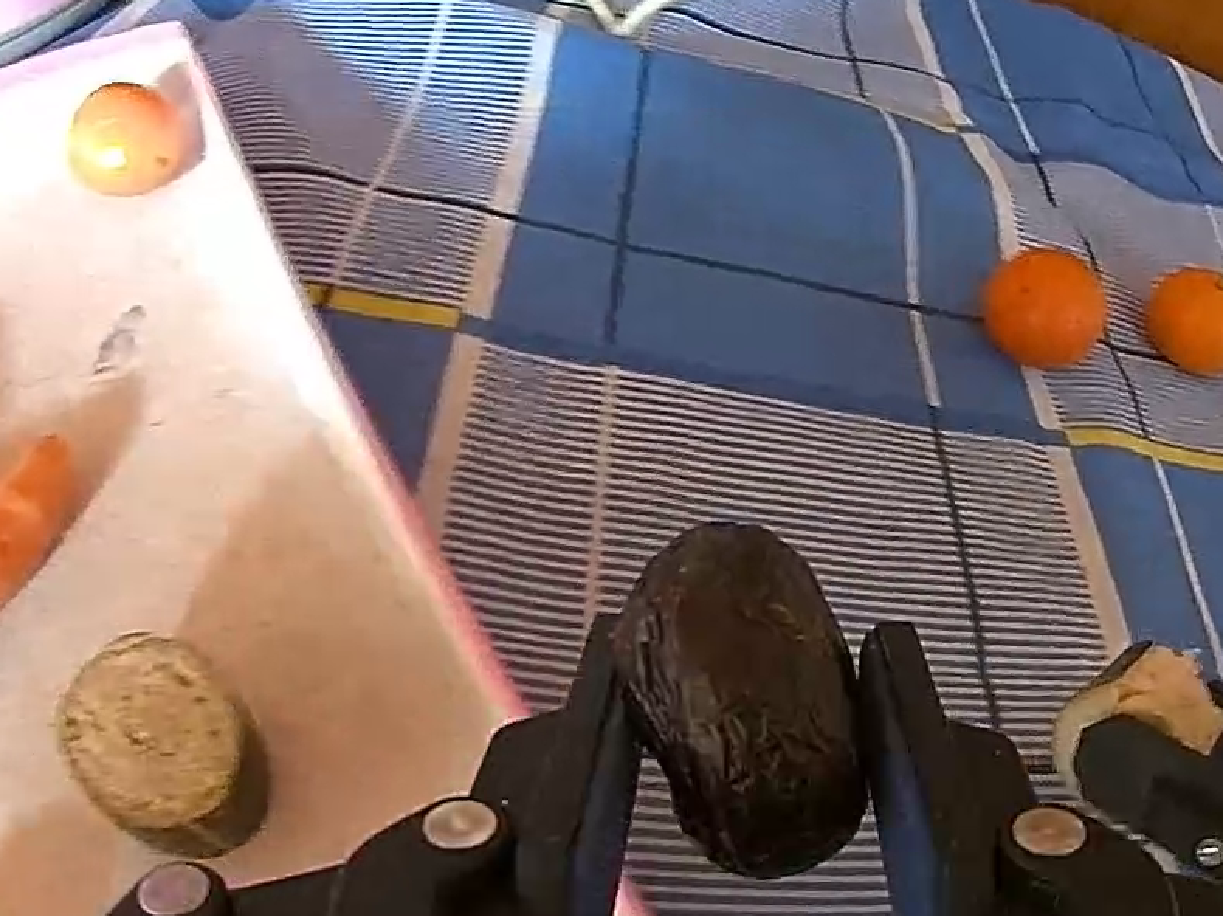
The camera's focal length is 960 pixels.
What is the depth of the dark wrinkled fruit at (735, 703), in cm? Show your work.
Actual size ≈ 2.5 cm
Edge pixels: (645, 739), (850, 658)
Size in the image = √((850 − 645)² + (739 − 658)²) = 220 px
Distance = focal length × actual size ÷ size in the image = 960 × 2.5 ÷ 220 = 10.9 cm
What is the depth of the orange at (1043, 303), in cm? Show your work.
Actual size ≈ 3.7 cm
Edge pixels: (1043, 248), (1043, 366)
Size in the image = 366 − 248 = 118 px
Distance = focal length × actual size ÷ size in the image = 960 × 3.7 ÷ 118 = 30.1 cm
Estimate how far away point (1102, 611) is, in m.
0.234
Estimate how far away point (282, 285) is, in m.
0.195
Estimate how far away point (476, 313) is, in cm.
24.3
